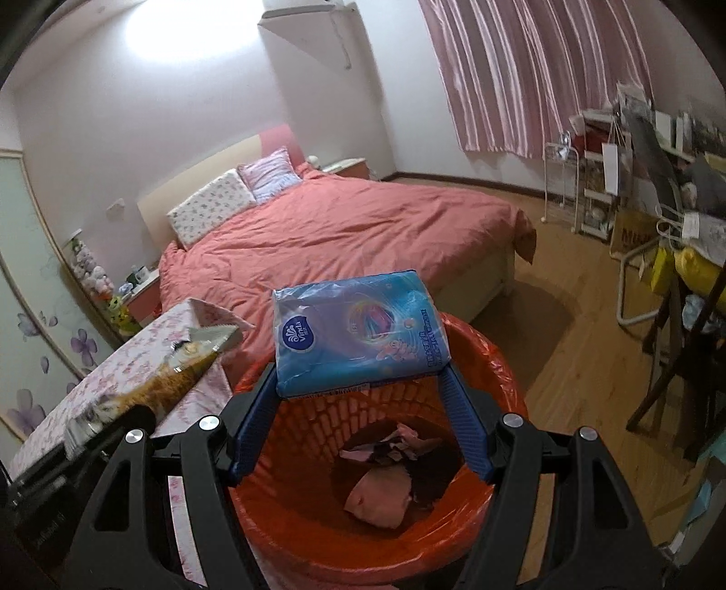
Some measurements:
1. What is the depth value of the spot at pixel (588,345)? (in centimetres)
Roughly 83.0 centimetres.
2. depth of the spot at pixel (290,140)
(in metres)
About 2.095 metres from the camera.
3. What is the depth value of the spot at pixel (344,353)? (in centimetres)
Depth: 10.7 centimetres.
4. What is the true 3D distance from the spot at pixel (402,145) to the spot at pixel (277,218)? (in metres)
1.838 metres or so.
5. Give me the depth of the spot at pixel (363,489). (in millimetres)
It's roughly 333 millimetres from the lens.
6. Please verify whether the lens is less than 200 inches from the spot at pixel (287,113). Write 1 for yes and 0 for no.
1
